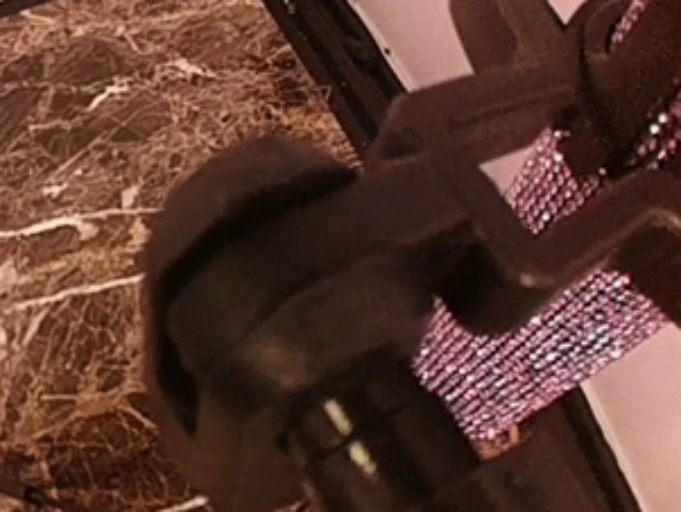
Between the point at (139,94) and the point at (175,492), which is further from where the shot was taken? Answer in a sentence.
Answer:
Of the two, the point at (175,492) and the point at (139,94), the farther is the point at (139,94).
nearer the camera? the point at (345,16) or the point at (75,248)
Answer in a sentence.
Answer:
Of the point at (345,16) and the point at (75,248), the shallower in depth is the point at (75,248).
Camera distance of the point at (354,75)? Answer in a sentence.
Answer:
The picture puts the point at (354,75) at a depth of 47.5 cm.
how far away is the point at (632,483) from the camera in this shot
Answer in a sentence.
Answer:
Seen from the camera, the point at (632,483) lies at a depth of 40.3 cm.
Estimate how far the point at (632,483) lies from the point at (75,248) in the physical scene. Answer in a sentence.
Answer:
Measured point to point, the point at (75,248) and the point at (632,483) are 32.8 cm apart.
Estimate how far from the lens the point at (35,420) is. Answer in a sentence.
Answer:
The camera is separated from the point at (35,420) by 33.9 cm.
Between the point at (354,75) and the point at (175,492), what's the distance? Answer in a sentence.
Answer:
The distance from the point at (354,75) to the point at (175,492) is 27.3 cm.
